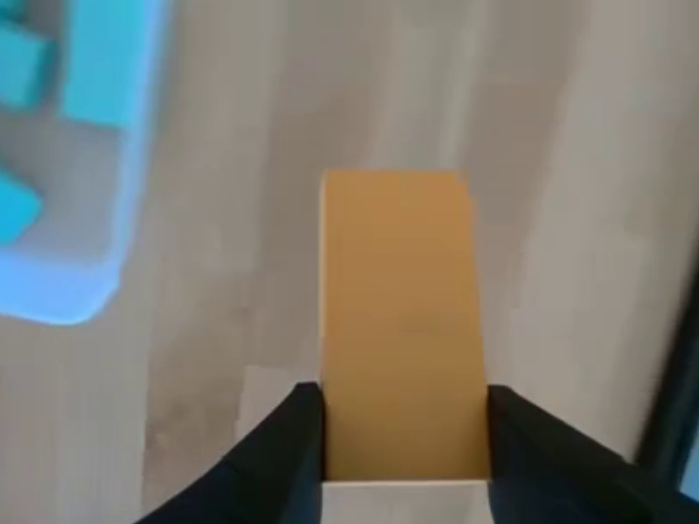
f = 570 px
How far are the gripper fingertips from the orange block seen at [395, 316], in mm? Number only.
19
